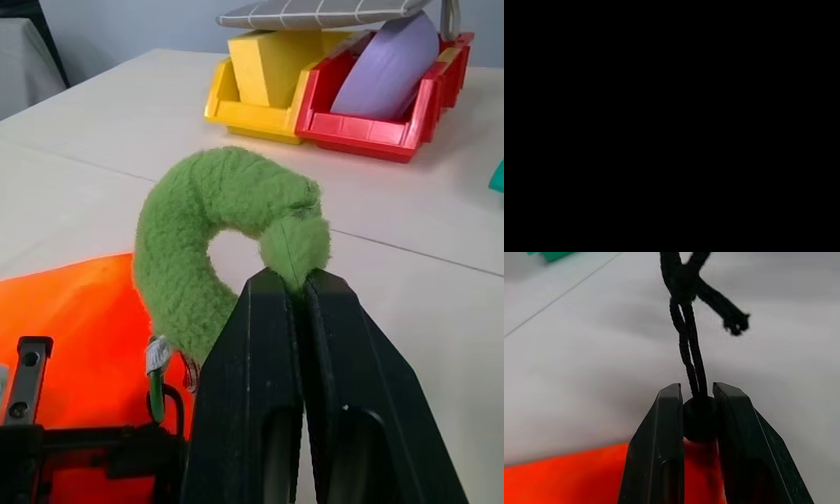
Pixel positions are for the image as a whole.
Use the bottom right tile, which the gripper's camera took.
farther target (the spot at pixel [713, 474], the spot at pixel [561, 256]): the spot at pixel [561, 256]
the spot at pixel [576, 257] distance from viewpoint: 12.2 inches
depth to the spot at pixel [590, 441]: 5.6 inches
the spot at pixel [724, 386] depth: 3.6 inches
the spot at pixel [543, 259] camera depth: 12.9 inches
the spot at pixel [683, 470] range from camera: 2.4 inches
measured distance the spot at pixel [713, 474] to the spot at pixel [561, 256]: 12.8 inches
